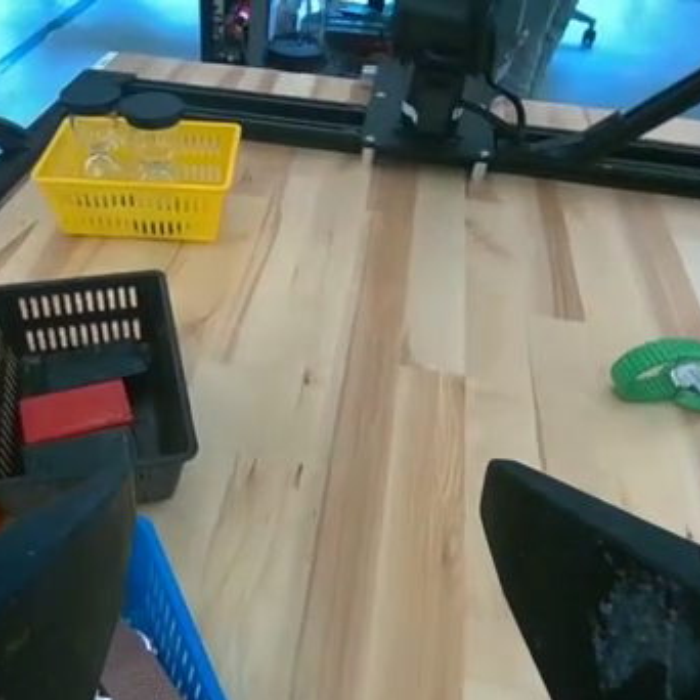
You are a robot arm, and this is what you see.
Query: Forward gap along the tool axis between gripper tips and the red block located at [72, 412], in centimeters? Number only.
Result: 26.0
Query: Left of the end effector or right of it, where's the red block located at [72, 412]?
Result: left
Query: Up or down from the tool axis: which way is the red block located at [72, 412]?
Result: down
